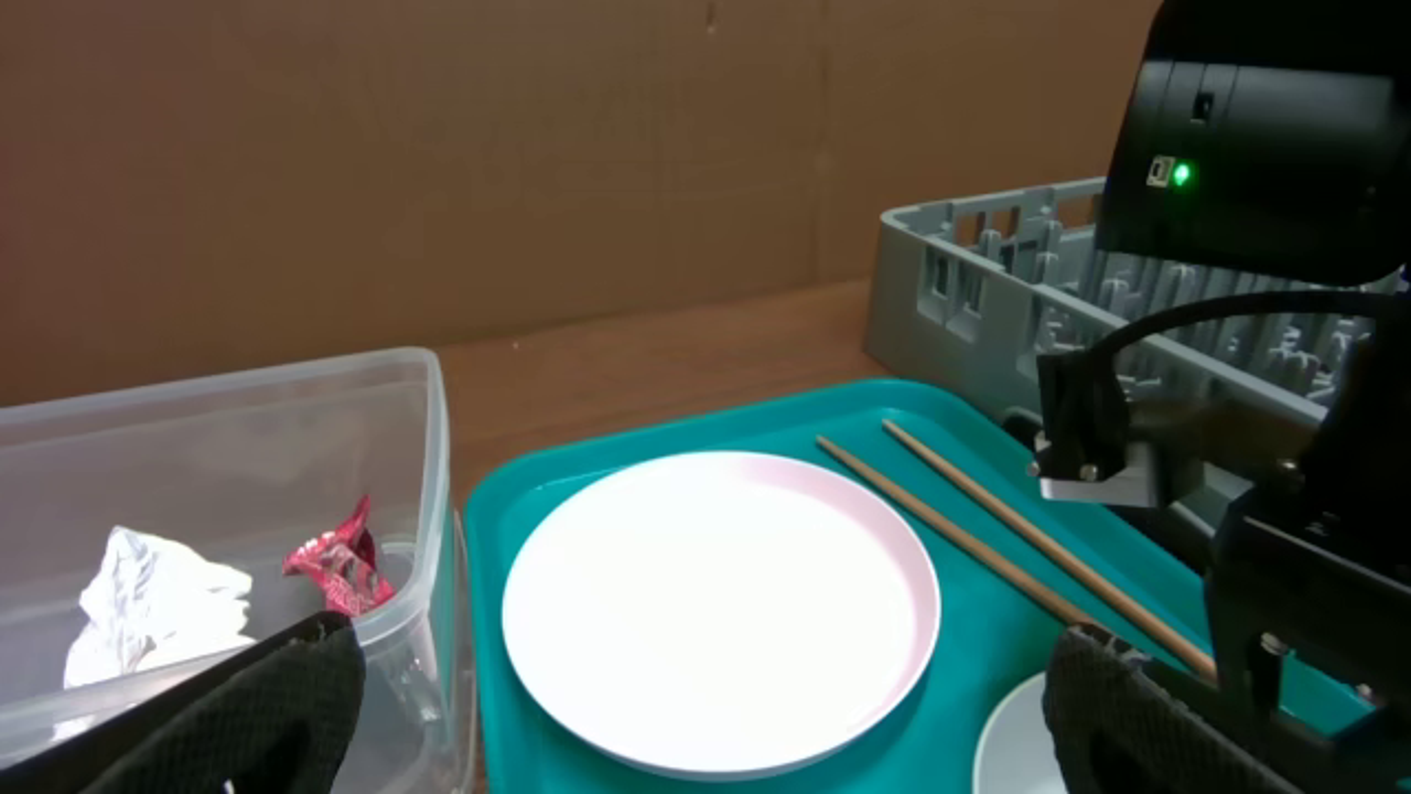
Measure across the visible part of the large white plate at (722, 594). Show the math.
Actual size: about 17.7 cm
Edge pixels: (503, 616), (938, 616)
Apparent size = 938 - 503 = 435 px
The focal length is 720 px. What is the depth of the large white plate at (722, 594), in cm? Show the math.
Depth = focal length * actual size / apparent size = 720 * 17.7 / 435 = 29.3 cm
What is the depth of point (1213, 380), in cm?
30.2
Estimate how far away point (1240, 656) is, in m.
0.199
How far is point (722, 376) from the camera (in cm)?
52.2
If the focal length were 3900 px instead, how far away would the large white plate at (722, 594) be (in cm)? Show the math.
Depth = focal length * actual size / apparent size = 3900 * 17.7 / 435 = 158.7 cm
